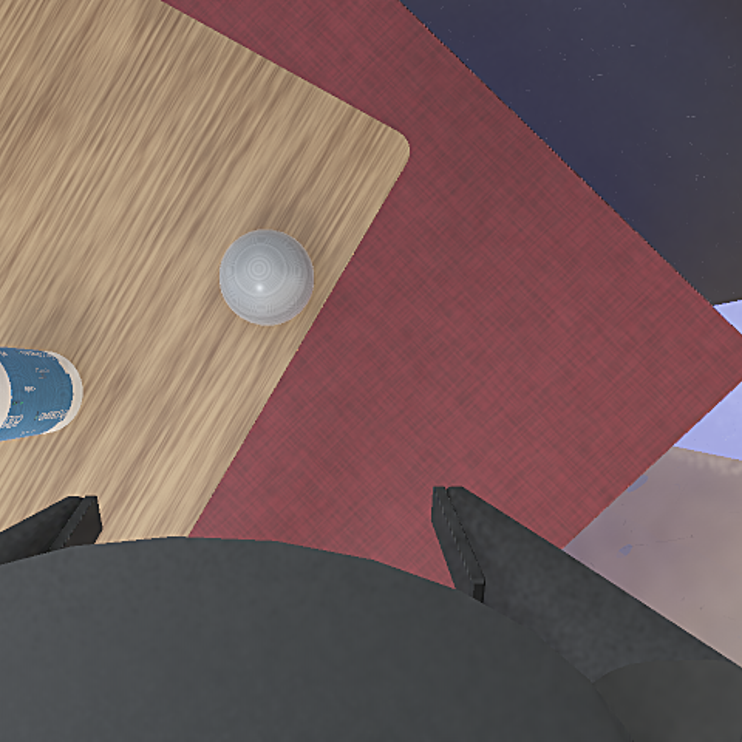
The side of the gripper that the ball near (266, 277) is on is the left.
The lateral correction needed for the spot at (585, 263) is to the right.
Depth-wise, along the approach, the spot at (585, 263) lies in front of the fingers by 12 inches.
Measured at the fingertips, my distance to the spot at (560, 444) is 14 inches.
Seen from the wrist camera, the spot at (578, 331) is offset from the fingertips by 8 inches right.
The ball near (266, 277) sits 14 inches from the camera.
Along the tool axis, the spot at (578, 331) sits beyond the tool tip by 11 inches.
